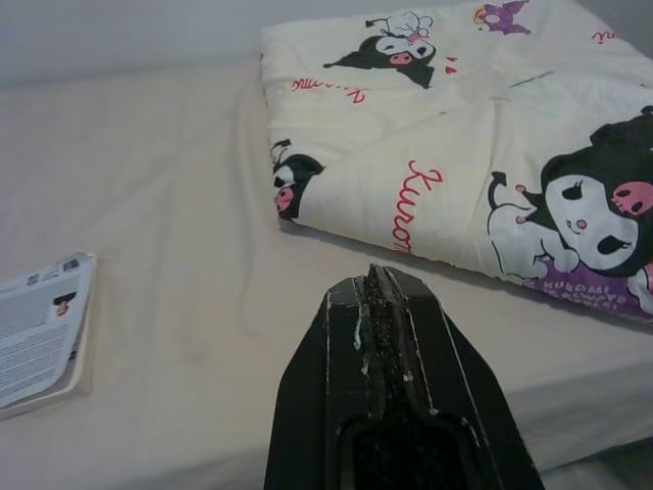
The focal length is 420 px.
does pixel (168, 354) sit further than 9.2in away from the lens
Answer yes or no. yes
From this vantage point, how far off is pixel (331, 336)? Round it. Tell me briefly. Roughly 3in from the viewpoint.
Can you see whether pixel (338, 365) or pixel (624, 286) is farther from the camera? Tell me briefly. Farther: pixel (624, 286)
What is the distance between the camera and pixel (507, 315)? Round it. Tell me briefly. Estimated at 16in.
